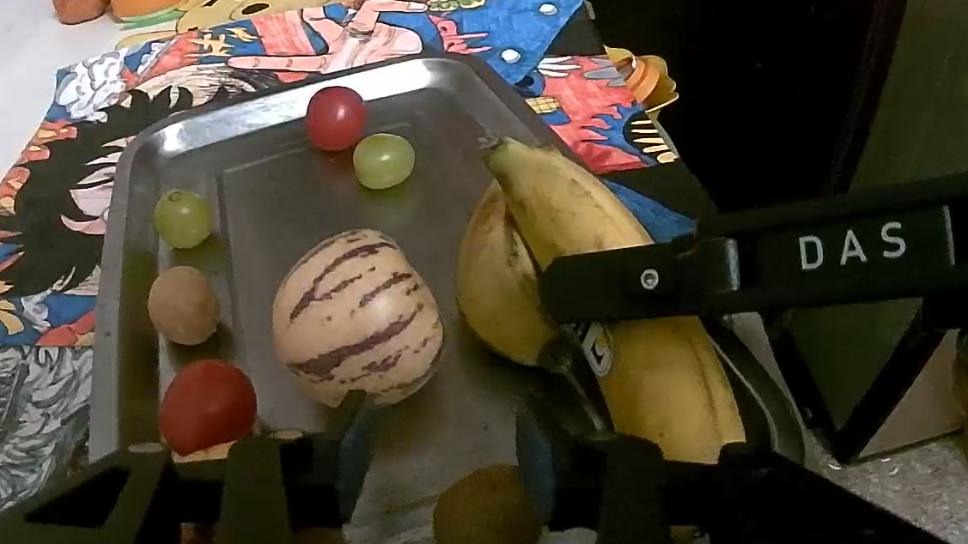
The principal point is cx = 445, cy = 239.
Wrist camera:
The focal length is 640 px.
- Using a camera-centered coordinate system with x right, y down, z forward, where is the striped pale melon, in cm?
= (-2.4, 1.7, 16.7)
